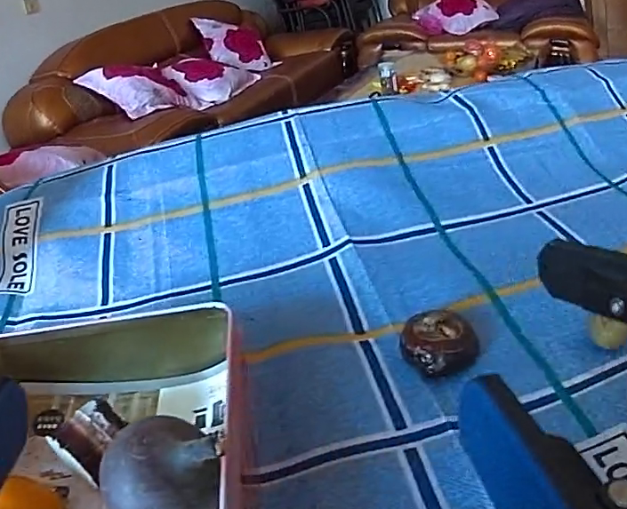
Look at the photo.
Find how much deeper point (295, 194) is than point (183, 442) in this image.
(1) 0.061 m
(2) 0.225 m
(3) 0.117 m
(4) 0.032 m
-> (2) 0.225 m
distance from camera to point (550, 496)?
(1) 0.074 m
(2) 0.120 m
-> (1) 0.074 m
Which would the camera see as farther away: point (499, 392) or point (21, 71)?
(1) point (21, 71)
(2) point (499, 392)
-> (1) point (21, 71)
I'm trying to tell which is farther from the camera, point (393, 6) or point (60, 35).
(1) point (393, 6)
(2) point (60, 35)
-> (1) point (393, 6)
